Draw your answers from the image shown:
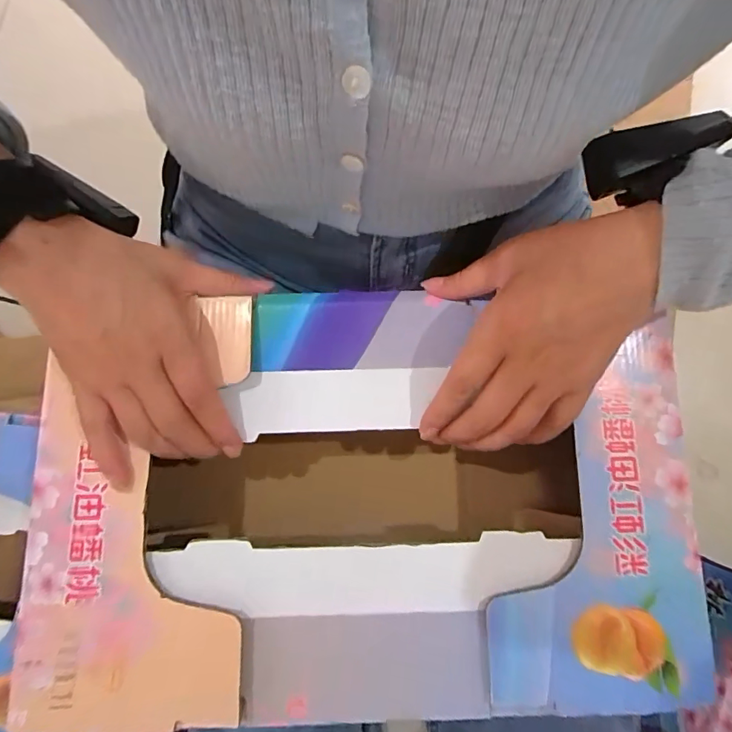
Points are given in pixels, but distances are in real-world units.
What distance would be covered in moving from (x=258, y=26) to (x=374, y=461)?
294 millimetres

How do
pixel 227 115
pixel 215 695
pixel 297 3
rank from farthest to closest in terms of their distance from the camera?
pixel 215 695, pixel 227 115, pixel 297 3

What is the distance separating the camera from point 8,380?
533 millimetres

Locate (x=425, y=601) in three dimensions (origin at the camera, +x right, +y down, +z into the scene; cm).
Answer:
(3.6, 13.5, 27.2)

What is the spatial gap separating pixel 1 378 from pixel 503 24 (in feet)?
2.003

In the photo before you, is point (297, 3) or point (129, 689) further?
point (129, 689)

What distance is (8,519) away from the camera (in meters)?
0.420

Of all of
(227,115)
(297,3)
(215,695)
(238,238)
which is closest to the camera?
(297,3)

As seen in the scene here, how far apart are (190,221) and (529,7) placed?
316 mm

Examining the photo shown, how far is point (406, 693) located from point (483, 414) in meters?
0.162

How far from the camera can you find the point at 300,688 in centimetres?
27.0

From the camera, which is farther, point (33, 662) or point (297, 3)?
point (33, 662)

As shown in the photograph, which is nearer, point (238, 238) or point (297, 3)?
point (297, 3)

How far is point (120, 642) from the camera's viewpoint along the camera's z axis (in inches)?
10.79

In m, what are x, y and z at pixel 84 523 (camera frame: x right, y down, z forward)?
(-0.165, 0.091, 0.283)

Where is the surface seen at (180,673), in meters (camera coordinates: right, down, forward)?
(-0.101, 0.167, 0.268)

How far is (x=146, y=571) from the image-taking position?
0.908 ft

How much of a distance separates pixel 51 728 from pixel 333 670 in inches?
6.00

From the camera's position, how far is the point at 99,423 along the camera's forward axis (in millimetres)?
275

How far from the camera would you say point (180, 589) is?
276 millimetres

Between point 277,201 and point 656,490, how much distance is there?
0.941 ft

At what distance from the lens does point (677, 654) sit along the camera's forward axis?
10.24 inches

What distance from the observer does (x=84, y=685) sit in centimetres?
27.1
